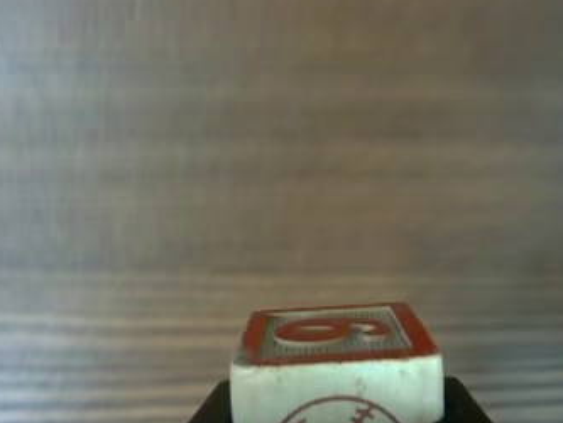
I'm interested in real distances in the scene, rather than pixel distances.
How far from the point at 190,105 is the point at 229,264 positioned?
5.4cm

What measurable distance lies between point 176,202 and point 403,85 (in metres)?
0.08

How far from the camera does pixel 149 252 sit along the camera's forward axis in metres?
0.19

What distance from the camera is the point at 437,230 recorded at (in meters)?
0.19

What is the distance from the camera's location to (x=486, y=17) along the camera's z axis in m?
0.17

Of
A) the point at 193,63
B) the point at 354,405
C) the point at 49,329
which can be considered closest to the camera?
the point at 354,405

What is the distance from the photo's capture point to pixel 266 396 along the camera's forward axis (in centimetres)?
7.7

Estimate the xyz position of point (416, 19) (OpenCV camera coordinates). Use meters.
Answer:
(0.043, -0.061, 0.171)

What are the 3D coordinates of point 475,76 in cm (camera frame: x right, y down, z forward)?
(6.4, -4.4, 17.5)

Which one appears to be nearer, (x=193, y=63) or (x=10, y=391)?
(x=193, y=63)

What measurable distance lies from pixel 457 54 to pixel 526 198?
5.6 centimetres

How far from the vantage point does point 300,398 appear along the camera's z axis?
0.08 meters

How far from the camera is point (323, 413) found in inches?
3.00

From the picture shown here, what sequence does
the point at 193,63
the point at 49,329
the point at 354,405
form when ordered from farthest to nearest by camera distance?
the point at 49,329
the point at 193,63
the point at 354,405

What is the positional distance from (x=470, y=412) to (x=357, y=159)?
0.376 feet

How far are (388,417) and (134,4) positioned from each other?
5.71 inches

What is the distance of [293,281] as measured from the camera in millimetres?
193

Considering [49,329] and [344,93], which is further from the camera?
[49,329]

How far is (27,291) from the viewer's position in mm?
195

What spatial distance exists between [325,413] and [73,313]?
0.14 metres

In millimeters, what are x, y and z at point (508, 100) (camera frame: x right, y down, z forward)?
(76, -37, 176)

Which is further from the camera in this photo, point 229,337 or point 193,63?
point 229,337

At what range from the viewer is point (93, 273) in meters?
0.19
